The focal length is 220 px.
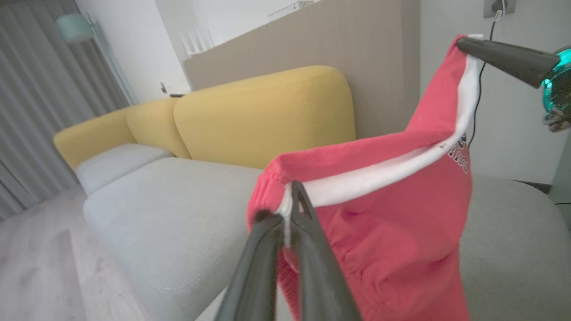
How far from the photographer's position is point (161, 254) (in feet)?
1.924

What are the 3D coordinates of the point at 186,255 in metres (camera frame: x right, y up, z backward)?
(-0.259, -0.220, -0.563)

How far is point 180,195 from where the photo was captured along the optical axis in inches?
32.80

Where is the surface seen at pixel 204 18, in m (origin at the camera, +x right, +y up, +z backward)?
(-0.610, 1.140, -1.596)

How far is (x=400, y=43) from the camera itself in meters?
0.714

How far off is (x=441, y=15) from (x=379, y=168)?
1050mm

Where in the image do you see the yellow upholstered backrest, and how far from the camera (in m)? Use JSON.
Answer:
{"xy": [267, 120], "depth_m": 0.837}

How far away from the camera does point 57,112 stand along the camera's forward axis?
2406 mm

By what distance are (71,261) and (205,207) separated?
47.88 inches

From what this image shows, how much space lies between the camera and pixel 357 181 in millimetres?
138

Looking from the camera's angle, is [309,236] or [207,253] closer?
[309,236]

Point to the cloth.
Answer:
[392,232]

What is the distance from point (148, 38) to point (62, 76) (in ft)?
5.364

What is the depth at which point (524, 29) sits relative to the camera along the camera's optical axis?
0.683m

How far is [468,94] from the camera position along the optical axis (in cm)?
19.8

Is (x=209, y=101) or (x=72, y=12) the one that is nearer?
(x=209, y=101)

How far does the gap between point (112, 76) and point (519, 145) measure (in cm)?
390.9

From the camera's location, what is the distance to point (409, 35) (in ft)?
2.503
